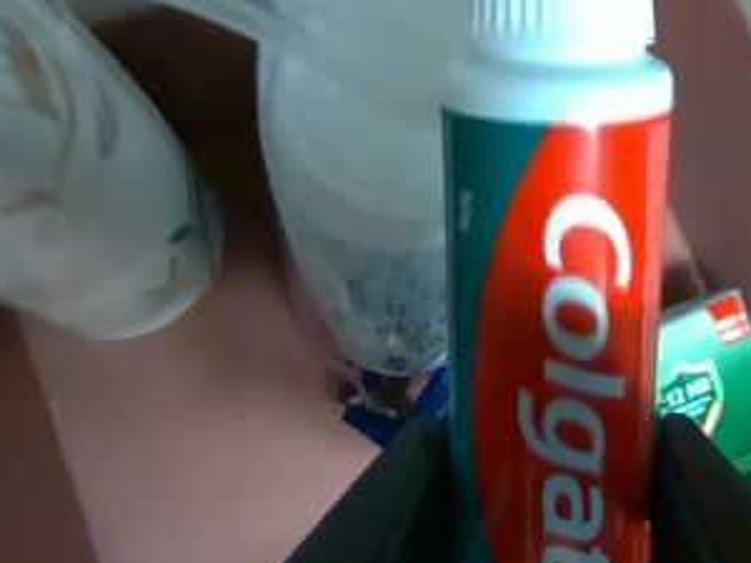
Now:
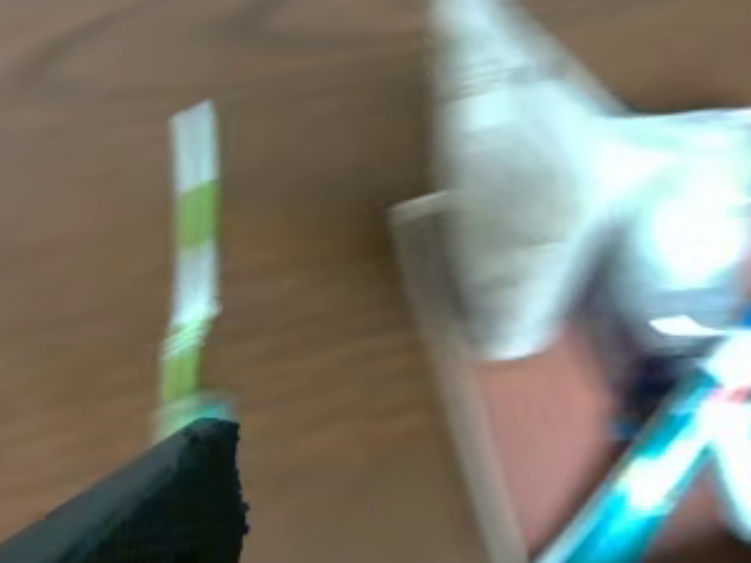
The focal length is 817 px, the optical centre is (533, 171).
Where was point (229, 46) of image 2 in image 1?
out of view
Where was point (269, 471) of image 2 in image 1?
out of view
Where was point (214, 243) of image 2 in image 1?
out of view
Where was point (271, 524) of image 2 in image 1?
out of view
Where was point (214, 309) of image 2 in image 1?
out of view
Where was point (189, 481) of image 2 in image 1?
on the gripper
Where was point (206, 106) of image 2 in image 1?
out of view
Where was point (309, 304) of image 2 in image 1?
out of view
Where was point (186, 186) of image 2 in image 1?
out of view
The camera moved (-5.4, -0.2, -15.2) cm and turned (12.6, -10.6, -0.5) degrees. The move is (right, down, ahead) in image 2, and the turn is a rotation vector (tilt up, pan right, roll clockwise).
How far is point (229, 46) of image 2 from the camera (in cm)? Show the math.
Match in image 1: out of view, so can't triangulate
Estimated depth ≈ 44.8 cm
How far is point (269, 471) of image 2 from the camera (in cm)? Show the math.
Match in image 1: out of view, so can't triangulate
Estimated depth ≈ 34.4 cm
